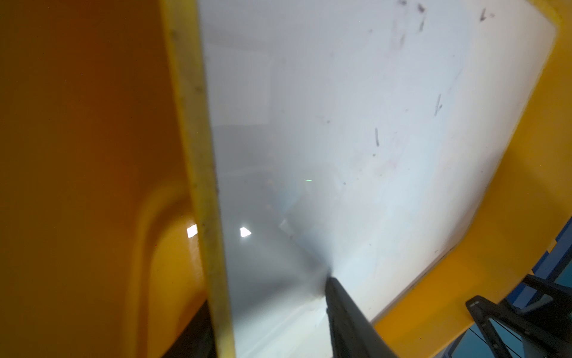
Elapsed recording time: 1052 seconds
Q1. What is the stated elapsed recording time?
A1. 1052 seconds

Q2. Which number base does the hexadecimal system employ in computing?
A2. Base 16

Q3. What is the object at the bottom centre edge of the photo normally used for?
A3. It is a gripper, which is normally used for grasping and holding objects.

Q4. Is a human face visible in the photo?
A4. No, a human face is not visible in the photo.

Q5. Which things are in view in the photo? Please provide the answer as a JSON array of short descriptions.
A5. ["white panel with dark marks", "yellow-orange structure with raised edges", "black gripper fingers", "blue object at the lower right", "black object at the lower right"]

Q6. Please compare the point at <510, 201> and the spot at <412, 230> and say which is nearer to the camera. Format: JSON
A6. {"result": "spot at <412, 230>"}

